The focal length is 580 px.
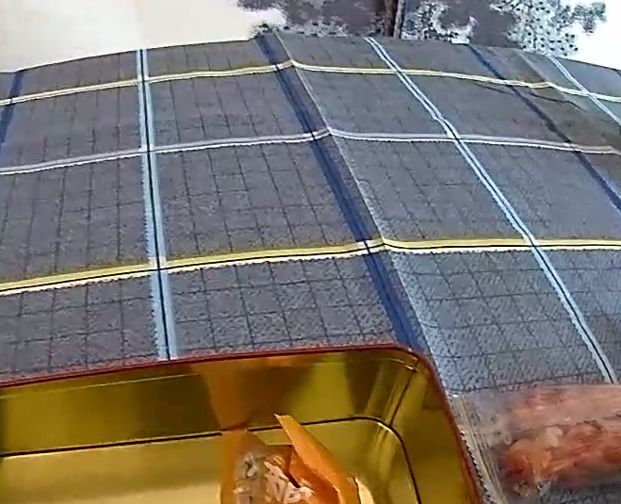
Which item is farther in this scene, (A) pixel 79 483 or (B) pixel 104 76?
(B) pixel 104 76

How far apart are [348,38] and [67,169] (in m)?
0.302

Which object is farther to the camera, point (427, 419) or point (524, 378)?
point (524, 378)

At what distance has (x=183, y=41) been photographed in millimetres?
637

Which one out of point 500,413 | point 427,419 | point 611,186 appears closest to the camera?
point 427,419

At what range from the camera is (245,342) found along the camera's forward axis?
246mm

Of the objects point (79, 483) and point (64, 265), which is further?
point (64, 265)

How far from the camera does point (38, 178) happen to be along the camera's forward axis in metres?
0.327

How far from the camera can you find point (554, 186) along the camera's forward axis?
0.375 meters

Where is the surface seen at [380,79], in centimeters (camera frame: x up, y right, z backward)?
(14.2, 6.0, -45.9)

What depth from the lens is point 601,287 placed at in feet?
1.000

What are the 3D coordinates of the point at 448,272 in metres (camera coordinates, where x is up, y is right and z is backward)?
(-0.008, 0.071, -0.294)

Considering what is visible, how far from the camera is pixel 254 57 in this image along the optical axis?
18.46 inches

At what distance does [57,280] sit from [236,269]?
88 mm

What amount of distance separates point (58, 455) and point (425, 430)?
13.5cm

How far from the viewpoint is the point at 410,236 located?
1.017ft

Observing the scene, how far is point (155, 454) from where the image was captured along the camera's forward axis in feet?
0.654

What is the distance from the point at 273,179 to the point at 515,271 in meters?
0.145

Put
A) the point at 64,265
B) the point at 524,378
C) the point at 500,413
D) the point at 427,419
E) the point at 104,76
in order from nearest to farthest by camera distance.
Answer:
1. the point at 427,419
2. the point at 500,413
3. the point at 524,378
4. the point at 64,265
5. the point at 104,76

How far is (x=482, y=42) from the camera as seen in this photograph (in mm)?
731

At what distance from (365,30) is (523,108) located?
0.911 ft

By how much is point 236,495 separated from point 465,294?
16.2 centimetres

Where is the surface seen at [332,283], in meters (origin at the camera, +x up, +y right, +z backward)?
(-0.015, 0.010, -0.279)
